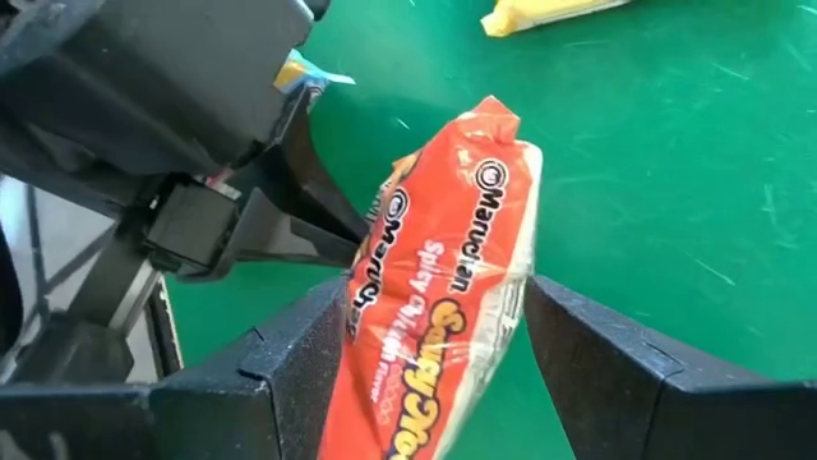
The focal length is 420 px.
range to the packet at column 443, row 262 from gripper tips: 0.014m
